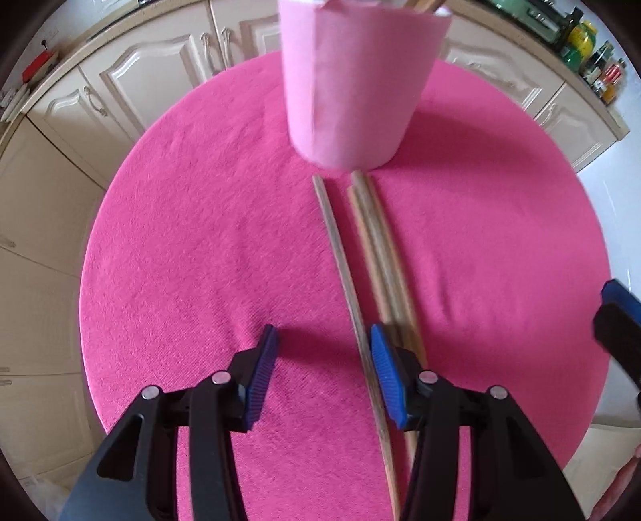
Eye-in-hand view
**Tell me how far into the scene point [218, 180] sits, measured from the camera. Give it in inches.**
5.7

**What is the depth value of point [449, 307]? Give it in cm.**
13.0

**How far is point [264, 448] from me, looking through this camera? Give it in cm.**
10.7

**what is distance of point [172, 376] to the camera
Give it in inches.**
4.5

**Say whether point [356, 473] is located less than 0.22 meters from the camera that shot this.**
yes

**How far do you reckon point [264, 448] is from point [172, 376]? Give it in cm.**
6.7

